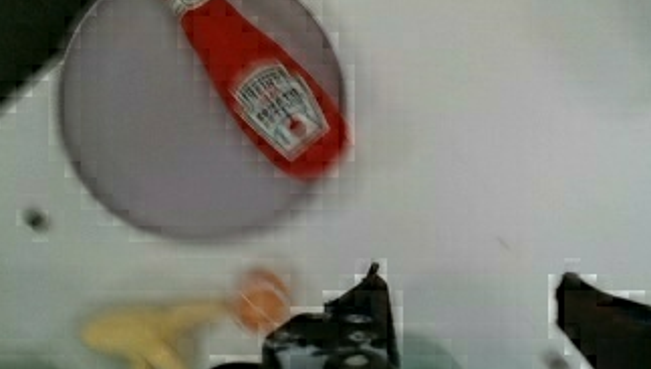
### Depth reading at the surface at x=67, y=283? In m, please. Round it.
0.56 m

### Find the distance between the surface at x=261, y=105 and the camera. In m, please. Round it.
0.50 m

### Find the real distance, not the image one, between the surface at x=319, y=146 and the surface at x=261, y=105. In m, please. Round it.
0.06 m

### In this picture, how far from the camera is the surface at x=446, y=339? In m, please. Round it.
0.54 m

